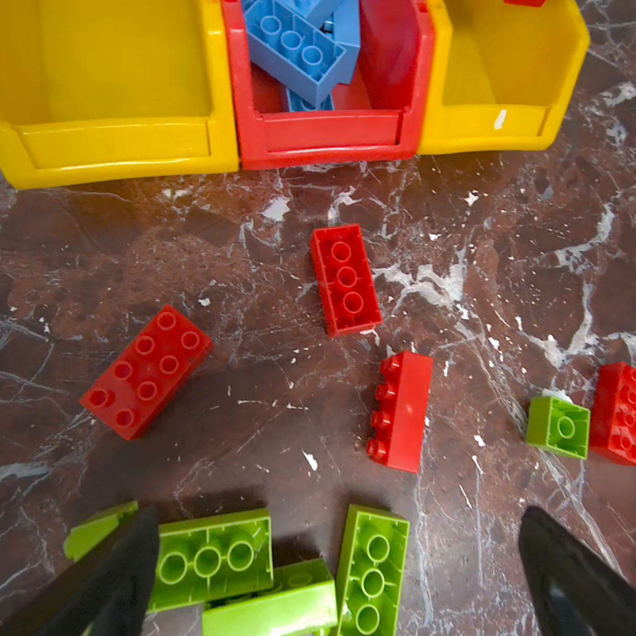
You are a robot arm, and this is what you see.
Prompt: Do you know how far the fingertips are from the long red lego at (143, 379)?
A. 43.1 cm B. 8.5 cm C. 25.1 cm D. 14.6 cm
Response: D

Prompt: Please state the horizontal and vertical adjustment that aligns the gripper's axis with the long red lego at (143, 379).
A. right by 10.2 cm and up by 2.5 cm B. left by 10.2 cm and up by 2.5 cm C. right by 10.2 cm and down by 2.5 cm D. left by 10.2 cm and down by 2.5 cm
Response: D

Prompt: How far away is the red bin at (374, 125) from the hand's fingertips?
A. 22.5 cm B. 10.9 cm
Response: A

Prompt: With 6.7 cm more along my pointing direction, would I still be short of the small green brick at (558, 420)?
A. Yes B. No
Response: A

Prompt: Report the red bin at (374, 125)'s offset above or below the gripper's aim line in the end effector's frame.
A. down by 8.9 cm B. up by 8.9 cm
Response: B

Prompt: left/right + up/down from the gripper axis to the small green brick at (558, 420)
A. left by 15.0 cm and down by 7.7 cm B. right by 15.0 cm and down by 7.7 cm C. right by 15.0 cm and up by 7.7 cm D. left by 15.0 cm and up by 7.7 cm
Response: B

